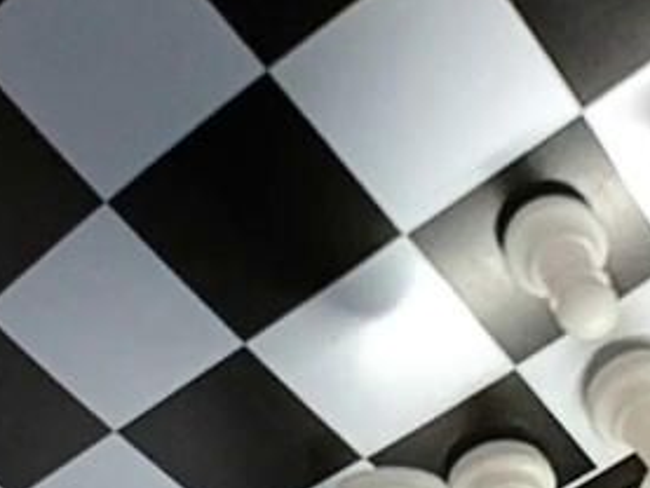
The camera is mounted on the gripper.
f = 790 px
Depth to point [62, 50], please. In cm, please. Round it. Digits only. 10
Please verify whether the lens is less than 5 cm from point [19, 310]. no
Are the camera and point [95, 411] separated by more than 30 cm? no
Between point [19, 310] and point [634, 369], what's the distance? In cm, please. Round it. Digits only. 10
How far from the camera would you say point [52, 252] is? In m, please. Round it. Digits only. 0.12
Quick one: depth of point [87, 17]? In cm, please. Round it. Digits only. 10
